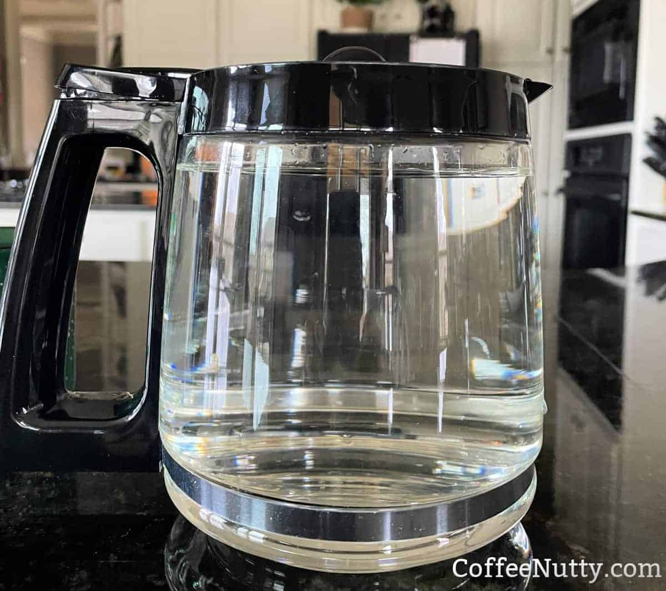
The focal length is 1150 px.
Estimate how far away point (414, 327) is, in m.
0.503
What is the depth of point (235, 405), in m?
0.498
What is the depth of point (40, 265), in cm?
50.7
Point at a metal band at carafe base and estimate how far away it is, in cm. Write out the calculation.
Location: (346, 517)
Endpoints: (183, 493), (516, 501)
Span in pixels = √((516 - 183)² + (501 - 493)²) = 333 px
Real span ≈ 13.0 cm
Depth = focal length · real span / span in pixels = 1150 · 13.0 / 333 = 44.9 cm
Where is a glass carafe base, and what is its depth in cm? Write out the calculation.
Location: (348, 526)
Endpoints: (180, 512), (513, 526)
Span in pixels = √((513 - 180)² + (526 - 512)²) = 333 px
Real span ≈ 13.1 cm
Depth = focal length · real span / span in pixels = 1150 · 13.1 / 333 = 45.2 cm
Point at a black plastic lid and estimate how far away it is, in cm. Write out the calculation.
Location: (361, 99)
Endpoints: (190, 99), (545, 90)
Span in pixels = √((545 - 190)² + (99 - 90)²) = 355 px
Real span ≈ 13.7 cm
Depth = focal length · real span / span in pixels = 1150 · 13.7 / 355 = 44.4 cm
